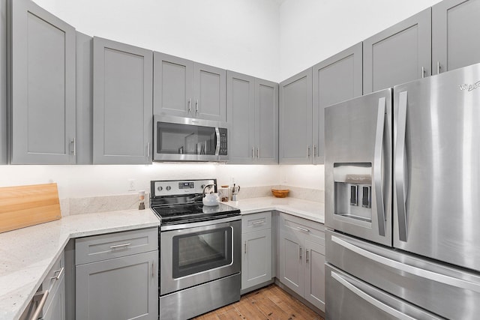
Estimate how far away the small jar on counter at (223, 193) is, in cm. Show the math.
Edges: (223, 185), (223, 201)
True span ≈ 20.5 cm
Span in the image = 201 - 185 = 16 px
Focal length ≈ 230 px
Distance from the camera = focal length · true span / span in the image = 230 · 20.5 / 16 = 294.7 cm
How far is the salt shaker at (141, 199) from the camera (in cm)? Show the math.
Edges: (141, 190), (141, 209)
True span ≈ 19.1 cm
Span in the image = 209 - 190 = 19 px
Distance from the camera = focal length · true span / span in the image = 230 · 19.1 / 19 = 231.2 cm
